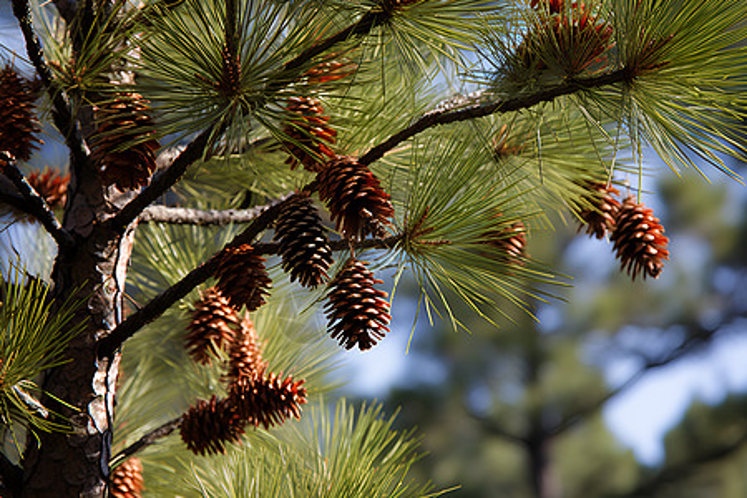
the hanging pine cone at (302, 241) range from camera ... 84.4 cm.
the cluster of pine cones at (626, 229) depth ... 98.8 cm.
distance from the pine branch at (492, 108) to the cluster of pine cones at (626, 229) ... 19.5 cm.
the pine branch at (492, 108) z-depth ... 87.4 cm.
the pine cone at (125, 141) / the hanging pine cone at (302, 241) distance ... 17.1 cm.
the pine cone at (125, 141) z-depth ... 89.3 cm.
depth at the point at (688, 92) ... 82.5 cm.
